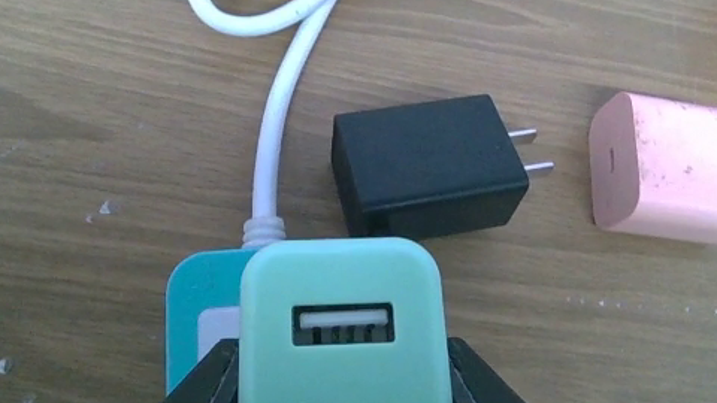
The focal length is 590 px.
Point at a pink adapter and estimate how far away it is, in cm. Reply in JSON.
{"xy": [680, 170], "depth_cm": 17.1}
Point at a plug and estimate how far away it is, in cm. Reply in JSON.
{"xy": [345, 397], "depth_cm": 7.0}
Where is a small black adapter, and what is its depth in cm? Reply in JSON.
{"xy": [432, 169], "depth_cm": 16.0}
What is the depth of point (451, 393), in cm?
7.8
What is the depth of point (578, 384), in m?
0.171
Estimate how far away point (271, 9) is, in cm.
20.9
